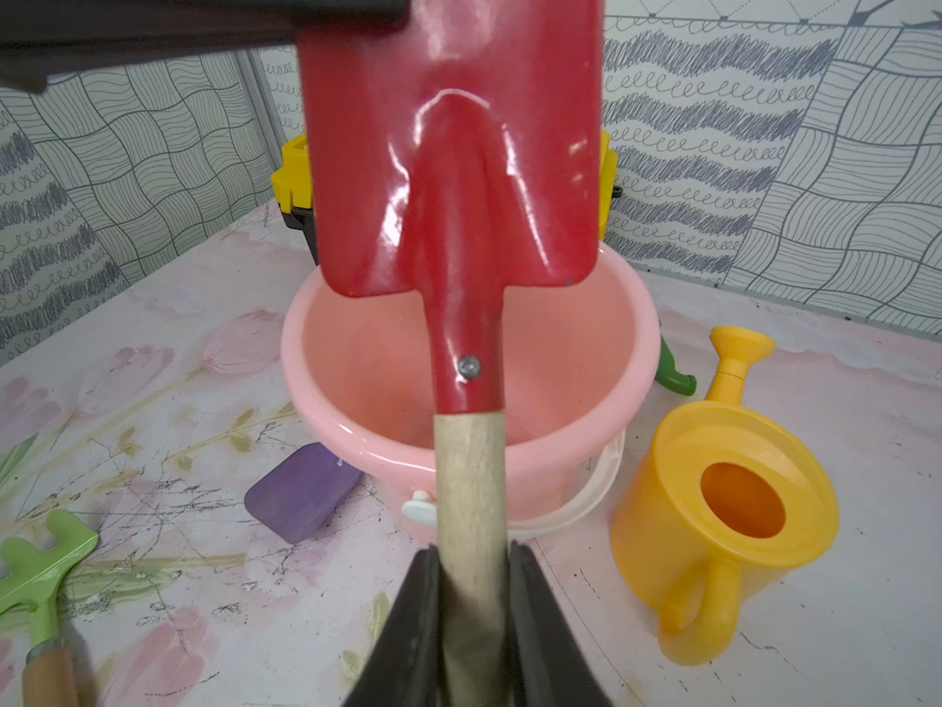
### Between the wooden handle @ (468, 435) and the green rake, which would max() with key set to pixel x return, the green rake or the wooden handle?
the wooden handle

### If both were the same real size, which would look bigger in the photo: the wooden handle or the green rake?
the wooden handle

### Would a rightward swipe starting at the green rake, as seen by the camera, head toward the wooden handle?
yes

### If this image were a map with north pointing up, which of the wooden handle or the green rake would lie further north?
the wooden handle

